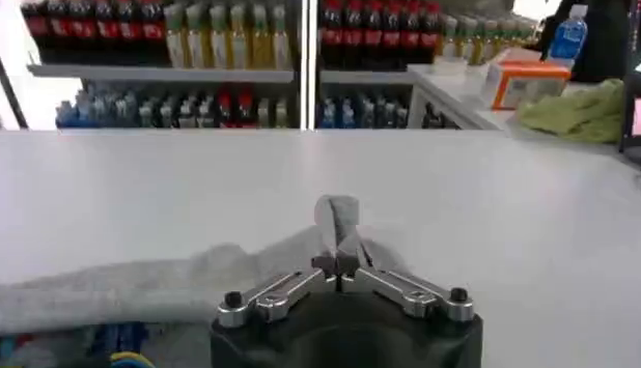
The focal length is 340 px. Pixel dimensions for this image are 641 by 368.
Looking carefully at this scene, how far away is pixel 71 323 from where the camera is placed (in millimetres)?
219

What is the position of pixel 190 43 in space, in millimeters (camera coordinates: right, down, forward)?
(-447, -484, 1190)

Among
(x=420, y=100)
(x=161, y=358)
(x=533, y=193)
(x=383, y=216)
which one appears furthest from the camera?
(x=420, y=100)

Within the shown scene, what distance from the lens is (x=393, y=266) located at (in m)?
0.305

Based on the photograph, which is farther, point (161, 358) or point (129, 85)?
point (129, 85)

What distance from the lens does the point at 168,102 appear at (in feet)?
4.485

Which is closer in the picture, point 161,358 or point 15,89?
point 161,358

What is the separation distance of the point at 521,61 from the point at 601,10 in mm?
507

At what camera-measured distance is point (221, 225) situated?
346 mm

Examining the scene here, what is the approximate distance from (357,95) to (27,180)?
123.2cm

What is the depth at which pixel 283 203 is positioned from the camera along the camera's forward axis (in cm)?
38.5

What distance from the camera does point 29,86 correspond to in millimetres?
1279

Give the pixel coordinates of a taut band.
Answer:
(126, 288)

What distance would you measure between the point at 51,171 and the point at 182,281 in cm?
29.1

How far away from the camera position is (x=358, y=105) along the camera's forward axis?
140.8cm

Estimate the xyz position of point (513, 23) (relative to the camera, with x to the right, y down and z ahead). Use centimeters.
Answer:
(72.5, -60.1, 127.0)

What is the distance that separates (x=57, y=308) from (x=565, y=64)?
102.2 cm

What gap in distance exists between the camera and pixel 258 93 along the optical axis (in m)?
1.416

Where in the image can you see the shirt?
(338, 223)
